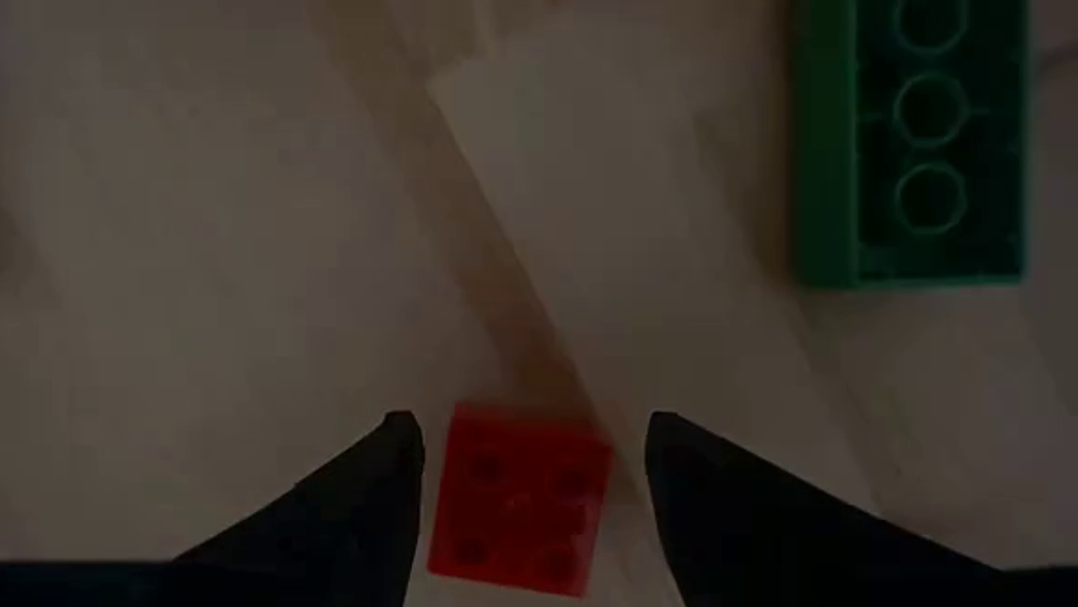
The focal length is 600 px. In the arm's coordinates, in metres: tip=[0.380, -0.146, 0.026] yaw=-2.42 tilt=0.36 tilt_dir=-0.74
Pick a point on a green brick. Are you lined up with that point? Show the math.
Green brick: pixel (911, 65)
Where the gripper would land: (542, 440)
Offset right in the picture ≈ 0.067 m
Offset up in the picture ≈ 0.068 m
Picture right, in the arm's axes = (cos(yaw), sin(yaw)) = (cos(-2.42), sin(-2.42)) = (-0.751, -0.661)
Picture up, in the arm's axes = (-sin(yaw), cos(yaw)) = (0.661, -0.751)
Move = offset right * picture right + offset up * picture up = 0.067 * (-0.751, -0.661) + 0.068 * (0.661, -0.751) = (-0.005, -0.095) m
Target = tip + move = (0.380, -0.146) + (-0.005, -0.095) = (0.375, -0.241) m
Distance to move = sqrt((-0.005)^2 + (-0.095)^2) = 0.095 m
Lined up (within 0.02 m)? 0.095 >= 0.02, so no
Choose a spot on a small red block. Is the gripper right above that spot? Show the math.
Small red block: pixel (527, 466)
Where the gripper would land: (542, 440)
Offset right in the picture ≈ -0.002 m
Offset up in the picture ≈ -0.005 m
Picture right, in the arm's axes = (cos(yaw), sin(yaw)) = (cos(-2.42), sin(-2.42)) = (-0.751, -0.661)
Picture up, in the arm's axes = (-sin(yaw), cos(yaw)) = (0.661, -0.751)
Move = offset right * picture right + offset up * picture up = -0.002 * (-0.751, -0.661) + (-0.005) * (0.661, -0.751) = (-0.002, 0.005) m
Target = tip + move = (0.380, -0.146) + (-0.002, 0.005) = (0.378, -0.141) m
Distance to move = sqrt((-0.002)^2 + 0.005^2) = 0.005 m
Lined up (within 0.02 m)? 0.005 < 0.02, so yes
